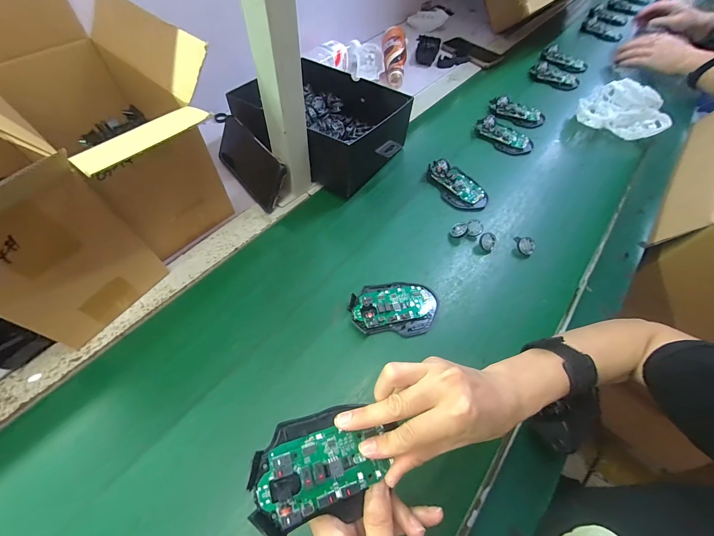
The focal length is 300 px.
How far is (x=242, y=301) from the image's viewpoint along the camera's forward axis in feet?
1.273

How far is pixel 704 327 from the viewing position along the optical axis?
2.156 feet

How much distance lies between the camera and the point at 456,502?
0.316 metres

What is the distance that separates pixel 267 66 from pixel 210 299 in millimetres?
280

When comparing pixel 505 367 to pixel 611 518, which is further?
pixel 611 518

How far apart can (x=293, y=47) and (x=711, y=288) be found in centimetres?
86.2

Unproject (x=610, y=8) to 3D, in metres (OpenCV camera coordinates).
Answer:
(1.267, -1.299, 1.521)

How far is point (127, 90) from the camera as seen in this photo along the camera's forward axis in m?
0.474

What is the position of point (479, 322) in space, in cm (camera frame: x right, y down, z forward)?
(16.0, 7.2, 39.9)

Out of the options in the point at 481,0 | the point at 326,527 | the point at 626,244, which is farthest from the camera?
the point at 481,0

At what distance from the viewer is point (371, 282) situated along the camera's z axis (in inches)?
16.37

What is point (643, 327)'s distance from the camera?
1.096 feet

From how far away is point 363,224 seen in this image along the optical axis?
19.15 inches

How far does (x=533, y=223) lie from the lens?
526 millimetres

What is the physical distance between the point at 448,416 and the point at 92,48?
24.81 inches

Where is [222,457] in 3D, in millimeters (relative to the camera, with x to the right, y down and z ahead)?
(-140, 196, 315)

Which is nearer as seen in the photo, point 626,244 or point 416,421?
point 416,421

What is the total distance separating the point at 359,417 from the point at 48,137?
568 mm

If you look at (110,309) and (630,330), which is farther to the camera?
(110,309)

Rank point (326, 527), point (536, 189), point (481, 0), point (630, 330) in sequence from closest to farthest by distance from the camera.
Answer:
point (326, 527) → point (630, 330) → point (536, 189) → point (481, 0)

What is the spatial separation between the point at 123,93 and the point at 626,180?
0.938 meters

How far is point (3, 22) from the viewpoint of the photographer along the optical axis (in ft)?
1.159

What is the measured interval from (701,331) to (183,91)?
1045 millimetres
